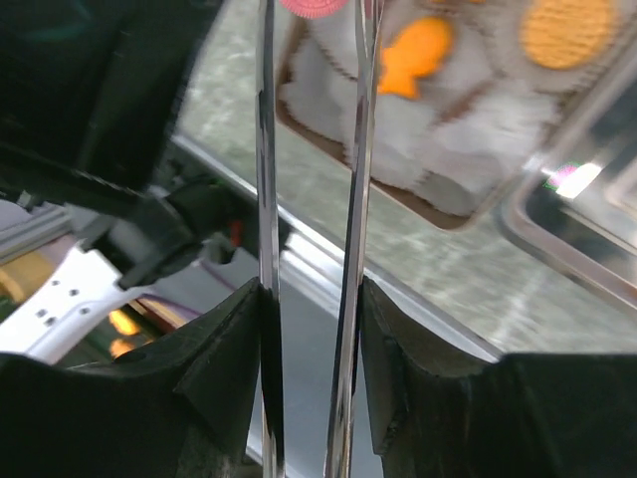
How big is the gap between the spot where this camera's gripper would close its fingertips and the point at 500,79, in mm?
202

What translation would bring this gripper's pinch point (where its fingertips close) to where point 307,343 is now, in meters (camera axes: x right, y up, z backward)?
(-0.020, -0.121, -0.366)

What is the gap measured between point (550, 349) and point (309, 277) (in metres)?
0.255

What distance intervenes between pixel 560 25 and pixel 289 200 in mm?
273

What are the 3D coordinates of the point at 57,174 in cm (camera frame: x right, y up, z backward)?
(-7.3, 1.7, -10.5)

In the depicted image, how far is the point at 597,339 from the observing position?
336mm

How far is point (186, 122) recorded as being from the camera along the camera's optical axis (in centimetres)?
43.1

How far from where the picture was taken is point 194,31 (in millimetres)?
122

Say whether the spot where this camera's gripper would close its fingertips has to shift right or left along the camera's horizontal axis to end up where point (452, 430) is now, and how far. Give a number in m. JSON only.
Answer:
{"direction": "right", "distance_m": 0.021}

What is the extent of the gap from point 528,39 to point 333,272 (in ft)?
0.916

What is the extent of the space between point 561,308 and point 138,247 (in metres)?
0.373

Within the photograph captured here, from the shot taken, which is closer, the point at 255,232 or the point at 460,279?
the point at 460,279

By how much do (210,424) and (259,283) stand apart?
0.195 feet

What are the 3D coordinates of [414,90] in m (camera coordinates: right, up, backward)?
(0.063, 0.104, -0.278)

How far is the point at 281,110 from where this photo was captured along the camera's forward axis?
31.5 centimetres

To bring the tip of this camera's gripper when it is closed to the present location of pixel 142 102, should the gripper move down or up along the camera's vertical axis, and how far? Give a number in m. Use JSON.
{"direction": "up", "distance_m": 0.059}

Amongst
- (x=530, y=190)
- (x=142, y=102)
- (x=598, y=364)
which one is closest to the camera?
(x=598, y=364)

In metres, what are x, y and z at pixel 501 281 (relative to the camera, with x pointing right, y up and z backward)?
(0.157, -0.040, -0.351)

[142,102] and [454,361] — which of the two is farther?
[142,102]

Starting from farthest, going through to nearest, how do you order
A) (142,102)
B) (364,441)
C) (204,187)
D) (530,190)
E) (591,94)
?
1. (364,441)
2. (204,187)
3. (530,190)
4. (591,94)
5. (142,102)

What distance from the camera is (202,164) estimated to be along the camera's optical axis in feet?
1.445

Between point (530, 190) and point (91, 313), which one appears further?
point (91, 313)

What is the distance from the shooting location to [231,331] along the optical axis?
0.096 m

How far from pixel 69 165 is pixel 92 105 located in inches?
0.72

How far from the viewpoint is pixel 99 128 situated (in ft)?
0.367

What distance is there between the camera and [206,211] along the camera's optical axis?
410 millimetres

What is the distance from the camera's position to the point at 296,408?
599 millimetres
